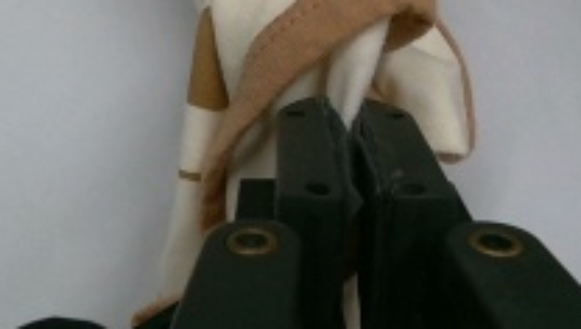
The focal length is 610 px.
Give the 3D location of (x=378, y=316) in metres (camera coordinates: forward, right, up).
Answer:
(0.085, 0.012, -0.021)

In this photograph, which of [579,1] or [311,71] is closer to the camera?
[311,71]

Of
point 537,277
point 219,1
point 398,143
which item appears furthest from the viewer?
point 219,1

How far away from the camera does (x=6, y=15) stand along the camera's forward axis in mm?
167

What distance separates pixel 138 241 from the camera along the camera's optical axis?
14.1 cm

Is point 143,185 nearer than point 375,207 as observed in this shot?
No

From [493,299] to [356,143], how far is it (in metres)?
0.042

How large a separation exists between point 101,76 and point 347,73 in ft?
0.248

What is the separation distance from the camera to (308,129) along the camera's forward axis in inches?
3.87

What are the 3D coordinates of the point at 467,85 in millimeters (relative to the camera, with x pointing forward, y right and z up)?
(168, 50, 22)

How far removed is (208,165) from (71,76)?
6.0 centimetres

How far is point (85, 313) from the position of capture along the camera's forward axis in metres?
0.133

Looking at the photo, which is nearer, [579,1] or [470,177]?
[470,177]

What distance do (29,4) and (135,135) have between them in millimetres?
53

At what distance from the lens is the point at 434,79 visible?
139 mm

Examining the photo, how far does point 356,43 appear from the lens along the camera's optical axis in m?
0.117

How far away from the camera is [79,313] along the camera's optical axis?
13.2 centimetres

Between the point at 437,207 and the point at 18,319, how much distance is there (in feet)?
0.315

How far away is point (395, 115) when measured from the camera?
107 mm

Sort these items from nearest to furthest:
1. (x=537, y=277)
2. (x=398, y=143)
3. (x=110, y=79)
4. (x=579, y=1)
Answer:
(x=537, y=277), (x=398, y=143), (x=110, y=79), (x=579, y=1)

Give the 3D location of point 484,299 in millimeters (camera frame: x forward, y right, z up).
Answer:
(64, 21, -14)

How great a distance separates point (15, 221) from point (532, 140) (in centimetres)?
13.3

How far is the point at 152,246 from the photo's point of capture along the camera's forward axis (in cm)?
14.0
